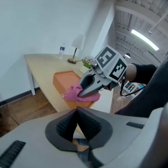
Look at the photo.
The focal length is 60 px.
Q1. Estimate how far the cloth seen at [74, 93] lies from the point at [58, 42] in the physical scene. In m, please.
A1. Around 0.924m

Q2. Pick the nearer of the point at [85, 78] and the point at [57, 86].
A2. The point at [85, 78]

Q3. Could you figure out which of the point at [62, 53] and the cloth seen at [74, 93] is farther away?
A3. The point at [62, 53]

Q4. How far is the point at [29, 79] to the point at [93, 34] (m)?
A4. Around 1.694m

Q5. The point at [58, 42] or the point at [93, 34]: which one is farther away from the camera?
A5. The point at [93, 34]

